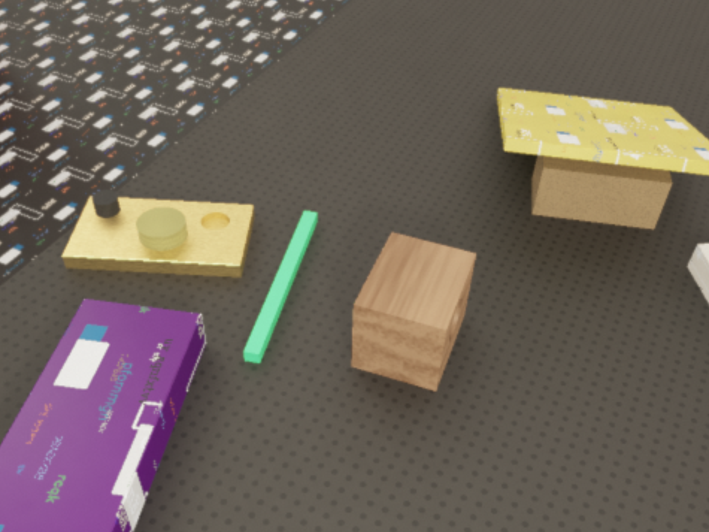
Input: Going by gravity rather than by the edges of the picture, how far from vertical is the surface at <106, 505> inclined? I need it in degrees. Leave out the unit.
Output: 90
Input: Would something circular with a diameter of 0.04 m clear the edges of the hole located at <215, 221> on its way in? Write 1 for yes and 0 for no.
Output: 0
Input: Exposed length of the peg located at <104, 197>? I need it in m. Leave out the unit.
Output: 0.01
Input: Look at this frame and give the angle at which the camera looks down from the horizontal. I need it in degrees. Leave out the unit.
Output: 41
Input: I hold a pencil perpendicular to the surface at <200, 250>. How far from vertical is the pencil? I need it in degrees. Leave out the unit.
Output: 0
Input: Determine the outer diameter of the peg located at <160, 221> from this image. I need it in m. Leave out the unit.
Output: 0.03
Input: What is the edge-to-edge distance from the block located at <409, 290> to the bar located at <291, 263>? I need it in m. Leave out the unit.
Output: 0.05
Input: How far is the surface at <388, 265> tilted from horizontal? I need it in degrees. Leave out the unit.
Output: 0
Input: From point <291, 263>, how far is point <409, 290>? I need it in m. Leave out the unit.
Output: 0.11
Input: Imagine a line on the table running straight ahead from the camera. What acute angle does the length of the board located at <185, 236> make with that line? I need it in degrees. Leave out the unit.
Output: 89
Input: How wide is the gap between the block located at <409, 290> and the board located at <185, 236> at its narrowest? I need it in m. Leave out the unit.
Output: 0.09
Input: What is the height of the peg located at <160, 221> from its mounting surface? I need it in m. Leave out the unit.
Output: 0.01
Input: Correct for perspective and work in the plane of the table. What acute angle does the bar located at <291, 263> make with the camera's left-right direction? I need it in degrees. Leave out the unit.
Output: 78
